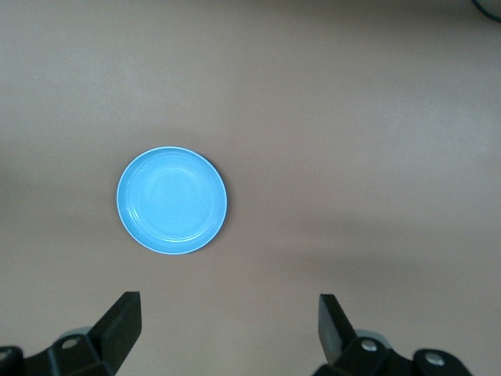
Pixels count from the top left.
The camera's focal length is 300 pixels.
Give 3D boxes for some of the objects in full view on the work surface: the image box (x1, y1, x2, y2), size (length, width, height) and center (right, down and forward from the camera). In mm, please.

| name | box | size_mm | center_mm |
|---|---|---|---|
| blue plate | [117, 146, 227, 255] | [194, 194, 17] | [-143, 25, 560] |

